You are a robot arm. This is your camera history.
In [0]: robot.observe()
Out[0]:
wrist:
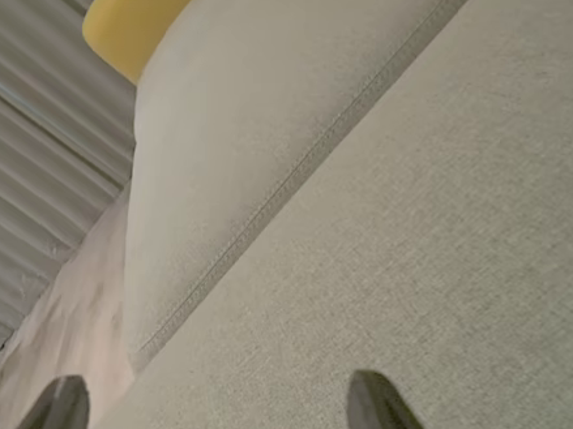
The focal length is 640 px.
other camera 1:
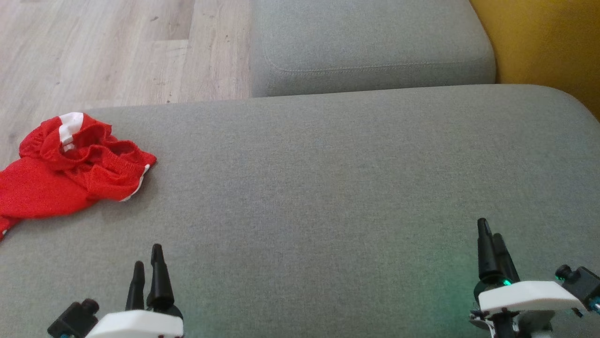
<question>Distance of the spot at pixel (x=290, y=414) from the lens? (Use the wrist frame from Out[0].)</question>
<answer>around 27.0 centimetres</answer>
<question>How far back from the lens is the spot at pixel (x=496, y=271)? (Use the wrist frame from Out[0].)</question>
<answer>around 23.9 centimetres</answer>
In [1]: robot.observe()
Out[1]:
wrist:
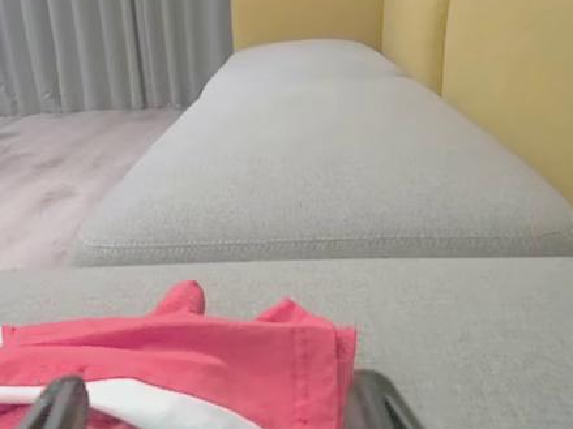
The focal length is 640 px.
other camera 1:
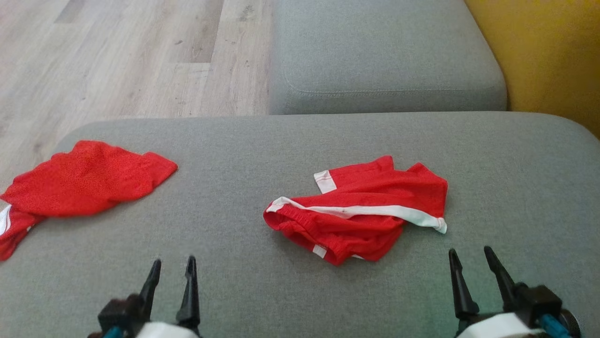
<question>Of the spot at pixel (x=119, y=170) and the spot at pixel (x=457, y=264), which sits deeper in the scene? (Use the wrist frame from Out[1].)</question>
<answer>the spot at pixel (x=119, y=170)</answer>
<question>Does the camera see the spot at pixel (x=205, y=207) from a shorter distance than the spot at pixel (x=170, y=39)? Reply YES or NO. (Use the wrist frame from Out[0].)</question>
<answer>YES</answer>
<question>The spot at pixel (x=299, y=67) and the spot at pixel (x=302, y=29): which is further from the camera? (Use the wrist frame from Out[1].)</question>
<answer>the spot at pixel (x=302, y=29)</answer>
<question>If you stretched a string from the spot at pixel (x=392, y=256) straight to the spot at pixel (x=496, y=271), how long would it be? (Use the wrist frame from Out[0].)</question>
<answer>around 6.1 centimetres</answer>
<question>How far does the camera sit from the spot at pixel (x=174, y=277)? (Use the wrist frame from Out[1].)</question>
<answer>around 45.9 centimetres</answer>
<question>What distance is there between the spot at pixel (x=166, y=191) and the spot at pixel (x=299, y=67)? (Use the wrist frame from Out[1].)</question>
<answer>around 116.7 centimetres</answer>
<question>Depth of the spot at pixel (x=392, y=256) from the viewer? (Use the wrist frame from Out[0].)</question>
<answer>around 29.3 centimetres</answer>
